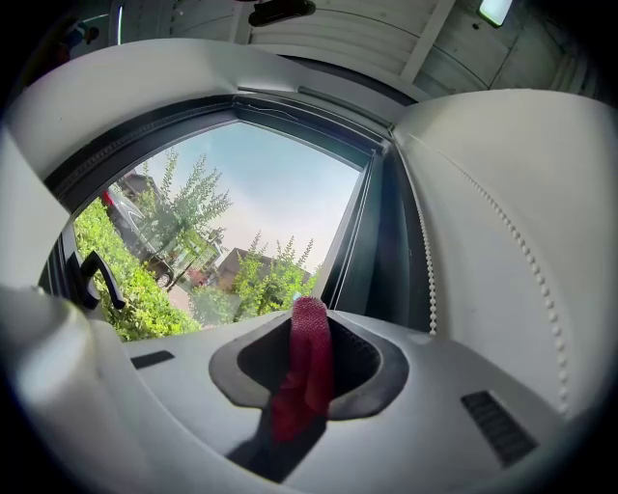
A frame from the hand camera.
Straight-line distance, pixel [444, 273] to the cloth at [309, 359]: 13.6 centimetres.
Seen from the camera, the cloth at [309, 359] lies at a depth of 7.4 centimetres.
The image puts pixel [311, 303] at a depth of 9.5 centimetres.
